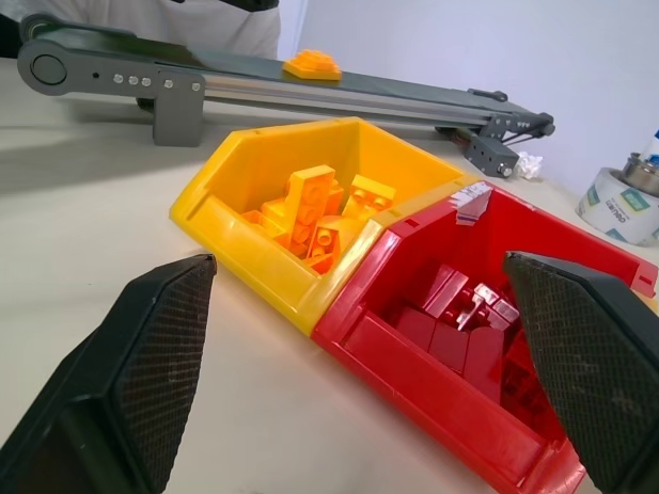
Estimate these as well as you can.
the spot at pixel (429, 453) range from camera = 0.19 metres
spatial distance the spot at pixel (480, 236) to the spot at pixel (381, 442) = 0.17 metres
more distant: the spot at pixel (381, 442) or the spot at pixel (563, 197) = the spot at pixel (563, 197)
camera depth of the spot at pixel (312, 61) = 0.49 metres
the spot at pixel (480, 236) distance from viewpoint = 0.30 metres
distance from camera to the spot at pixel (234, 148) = 0.25 metres
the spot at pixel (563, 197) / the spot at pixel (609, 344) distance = 0.61 metres
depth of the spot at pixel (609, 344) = 0.07 metres
